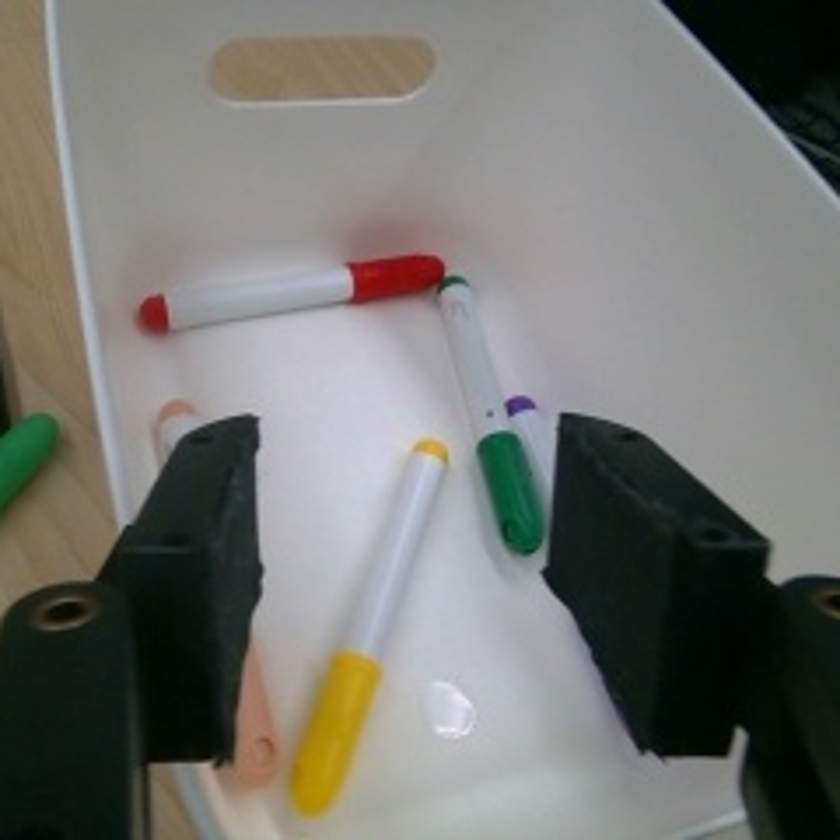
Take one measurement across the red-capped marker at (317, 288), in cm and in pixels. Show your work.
Physical size: about 13.3 cm
Edges: (137, 315), (442, 270)
Apparent size = sqrt((442 - 137)^2 + (315 - 270)^2) = 308 px
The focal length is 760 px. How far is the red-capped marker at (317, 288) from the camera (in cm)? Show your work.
Distance = focal length * physical size / apparent size = 760 * 13.3 / 308 = 32.8 cm
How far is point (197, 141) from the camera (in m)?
0.270
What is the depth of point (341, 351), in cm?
32.2
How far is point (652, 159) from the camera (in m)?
0.242
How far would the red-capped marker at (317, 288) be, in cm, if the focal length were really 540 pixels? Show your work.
Distance = focal length * physical size / apparent size = 540 * 13.3 / 308 = 23.3 cm
